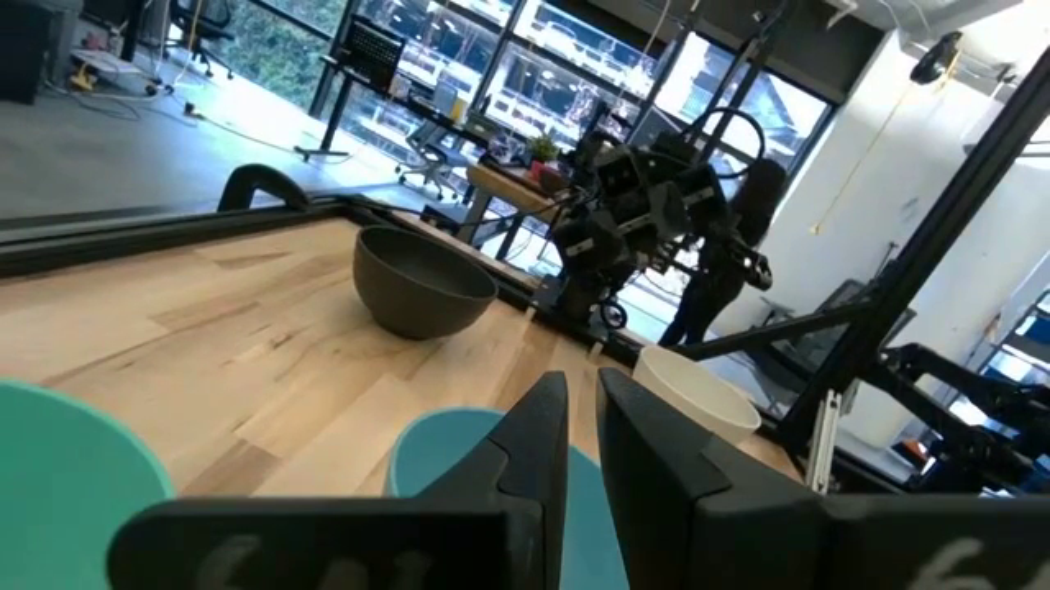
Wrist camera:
**Question:** Ranking the black bowl at (424, 287) and the teal bowl at (443, 435) by distance from the camera, which comes out farther? Return JSON.
**Answer:** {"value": "black bowl"}

**Question:** I'm wondering whether the black bowl at (424, 287) is less wide than 5 cm. Return JSON.
**Answer:** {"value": false}

